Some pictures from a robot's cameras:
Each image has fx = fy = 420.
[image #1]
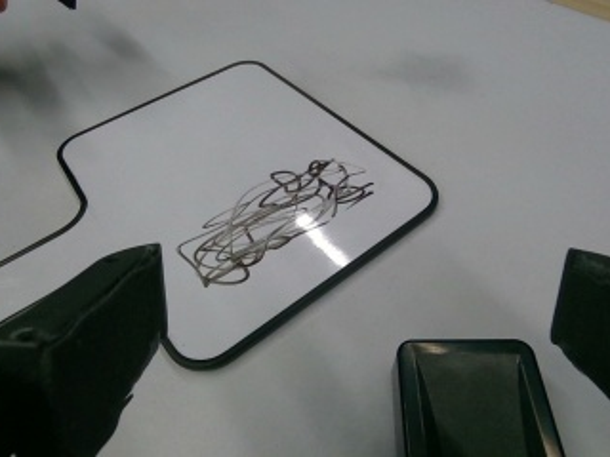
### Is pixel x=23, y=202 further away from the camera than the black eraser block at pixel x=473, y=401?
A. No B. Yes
B. Yes

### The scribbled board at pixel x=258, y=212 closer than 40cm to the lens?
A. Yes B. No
A. Yes

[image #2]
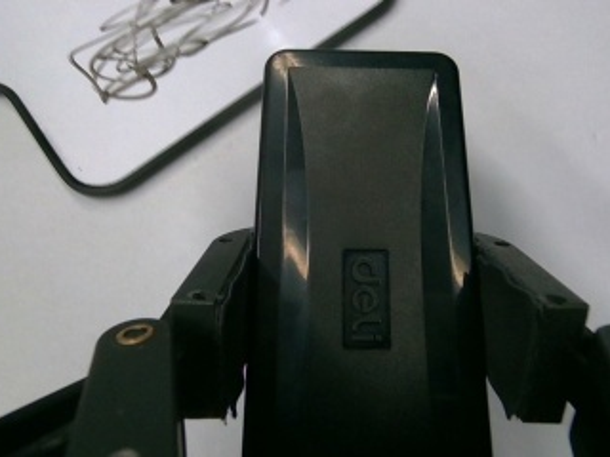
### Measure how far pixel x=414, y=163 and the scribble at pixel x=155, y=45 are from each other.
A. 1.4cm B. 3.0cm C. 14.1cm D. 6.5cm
C. 14.1cm

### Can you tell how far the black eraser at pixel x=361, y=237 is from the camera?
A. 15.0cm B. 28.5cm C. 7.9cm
C. 7.9cm

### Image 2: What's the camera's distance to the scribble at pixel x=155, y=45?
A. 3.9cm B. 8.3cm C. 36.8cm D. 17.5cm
D. 17.5cm

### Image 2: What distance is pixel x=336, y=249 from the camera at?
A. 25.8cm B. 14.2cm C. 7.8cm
C. 7.8cm

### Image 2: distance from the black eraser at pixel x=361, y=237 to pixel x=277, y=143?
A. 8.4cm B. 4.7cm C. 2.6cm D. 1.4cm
C. 2.6cm

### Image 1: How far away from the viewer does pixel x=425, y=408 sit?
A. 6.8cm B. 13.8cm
B. 13.8cm

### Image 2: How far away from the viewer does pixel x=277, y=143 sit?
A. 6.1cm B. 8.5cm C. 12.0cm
B. 8.5cm

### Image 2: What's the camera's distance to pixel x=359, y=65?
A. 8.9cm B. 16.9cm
A. 8.9cm

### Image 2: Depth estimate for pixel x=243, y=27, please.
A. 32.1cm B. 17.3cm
B. 17.3cm

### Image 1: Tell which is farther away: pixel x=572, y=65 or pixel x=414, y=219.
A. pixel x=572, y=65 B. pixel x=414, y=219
A. pixel x=572, y=65

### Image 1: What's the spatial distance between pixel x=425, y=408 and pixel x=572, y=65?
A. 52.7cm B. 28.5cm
B. 28.5cm

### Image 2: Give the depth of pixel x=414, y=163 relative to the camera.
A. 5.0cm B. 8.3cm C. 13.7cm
B. 8.3cm

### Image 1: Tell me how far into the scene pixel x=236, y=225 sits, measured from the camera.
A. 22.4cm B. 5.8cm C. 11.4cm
A. 22.4cm

